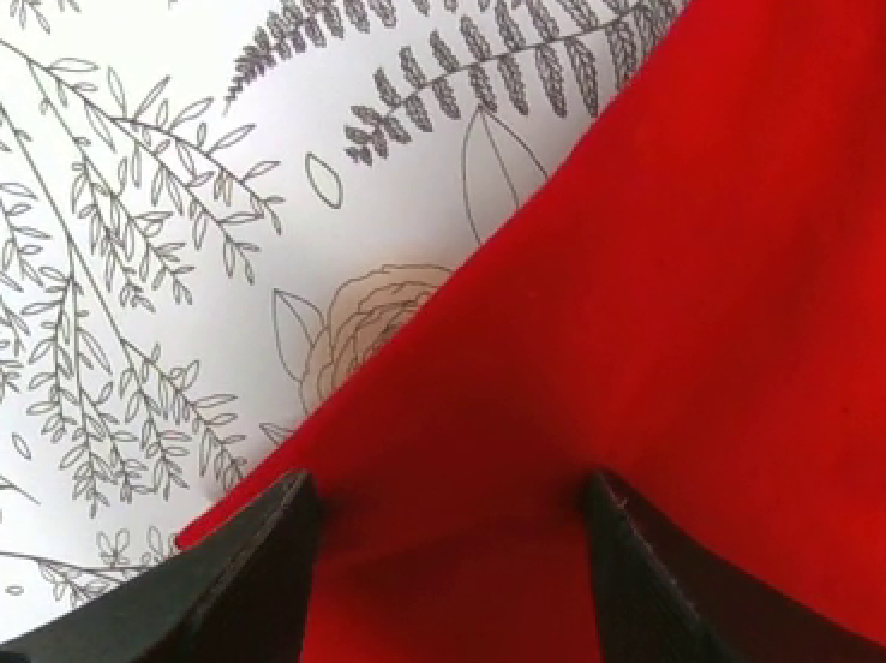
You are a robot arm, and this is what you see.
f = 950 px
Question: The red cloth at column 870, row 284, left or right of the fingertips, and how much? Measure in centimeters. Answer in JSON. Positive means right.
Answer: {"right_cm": 6.4}

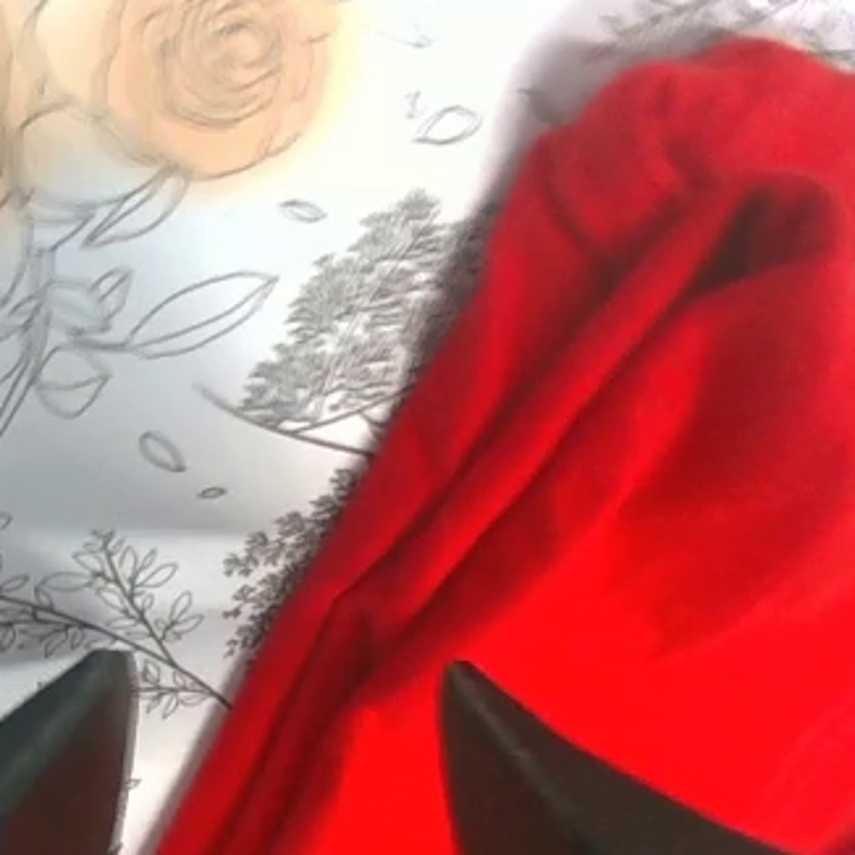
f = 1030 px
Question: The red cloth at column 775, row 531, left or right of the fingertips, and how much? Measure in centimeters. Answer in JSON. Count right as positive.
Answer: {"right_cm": 7.7}

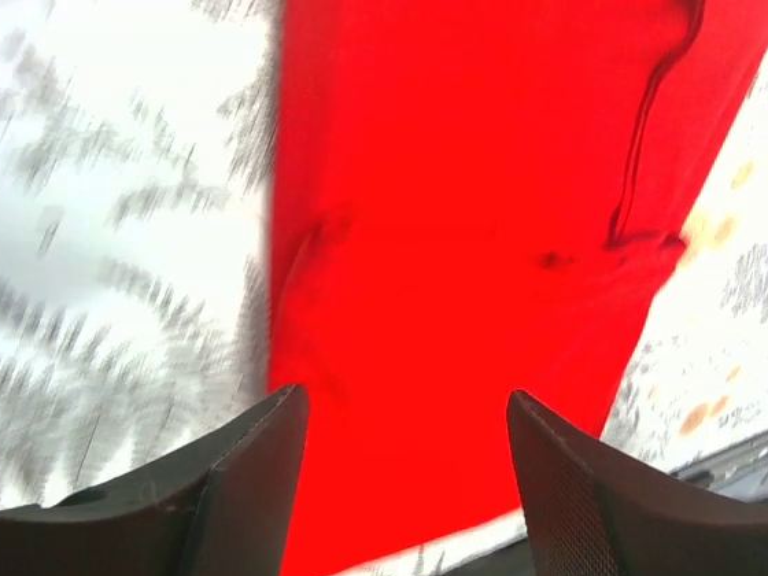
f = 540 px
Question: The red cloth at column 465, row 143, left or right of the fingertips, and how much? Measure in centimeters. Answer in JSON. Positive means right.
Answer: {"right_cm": 2.2}

